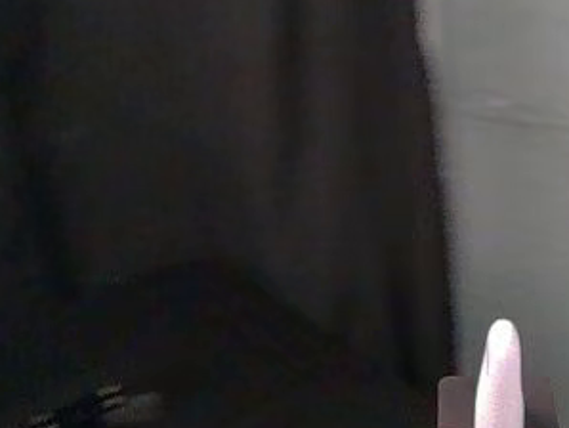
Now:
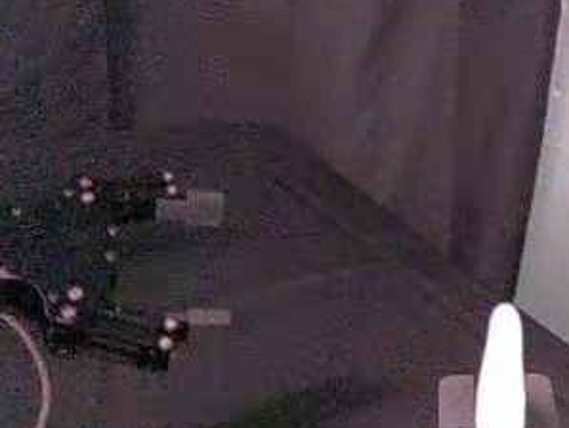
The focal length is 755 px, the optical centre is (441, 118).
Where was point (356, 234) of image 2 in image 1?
[290, 359]
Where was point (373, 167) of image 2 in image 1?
[306, 272]
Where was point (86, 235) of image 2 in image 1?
out of view
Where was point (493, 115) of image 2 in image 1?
[402, 205]
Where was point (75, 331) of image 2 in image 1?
out of view
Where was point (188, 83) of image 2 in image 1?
[120, 242]
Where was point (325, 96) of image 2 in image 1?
[248, 222]
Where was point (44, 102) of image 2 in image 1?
out of view
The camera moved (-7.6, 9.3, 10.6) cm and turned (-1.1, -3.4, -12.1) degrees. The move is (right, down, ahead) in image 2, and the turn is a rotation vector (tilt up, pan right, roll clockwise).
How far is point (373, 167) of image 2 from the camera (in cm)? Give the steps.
Same point in image 1: (306, 272)
Lens distortion: small
Without the rotation = (306, 272) rotated by (1.1, 3.4, 12.1) degrees = (325, 229)
Parallax in y = 229 - 167 = 62 px
Pixels from centre = 229 - 118 = 111 px
Depth = (focal length * move down - pixels from centre * move ahead) / parallax = (755 * 9.3 - 111 * 10.6) / 62 = (7021.5 - 1176.6) / 62 = 5844.9 / 62 = 94.3 cm
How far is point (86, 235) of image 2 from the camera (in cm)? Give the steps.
Same point in image 1: out of view, so can't triangulate
Estimated depth ~ 35.6 cm
